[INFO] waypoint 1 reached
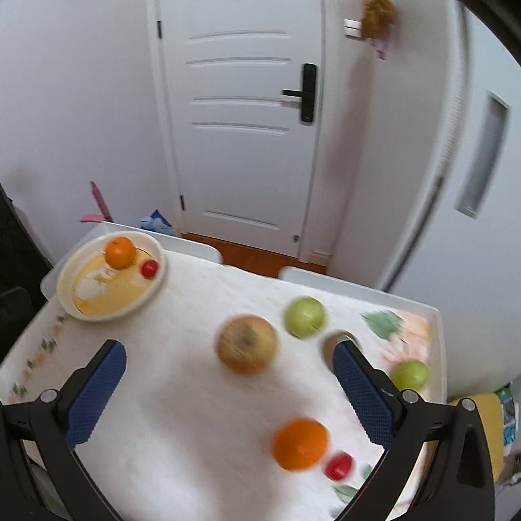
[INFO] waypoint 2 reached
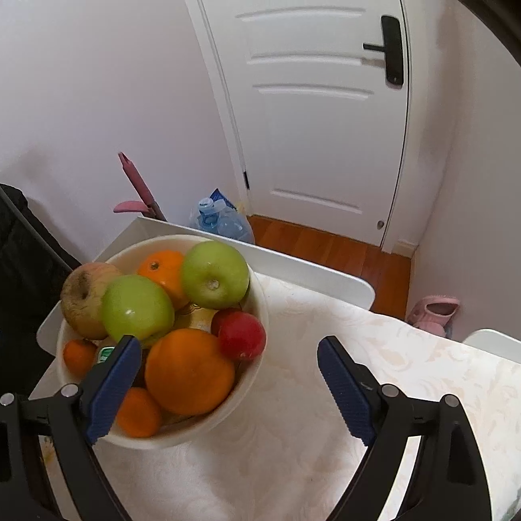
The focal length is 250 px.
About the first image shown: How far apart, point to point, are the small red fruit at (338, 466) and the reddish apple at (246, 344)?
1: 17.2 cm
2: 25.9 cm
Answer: 1: 17.2 cm
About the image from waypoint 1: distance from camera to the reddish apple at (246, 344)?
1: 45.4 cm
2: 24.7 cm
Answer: 2: 24.7 cm
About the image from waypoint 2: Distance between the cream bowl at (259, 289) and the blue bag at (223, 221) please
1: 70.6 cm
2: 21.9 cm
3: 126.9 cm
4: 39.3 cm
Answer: 1: 70.6 cm
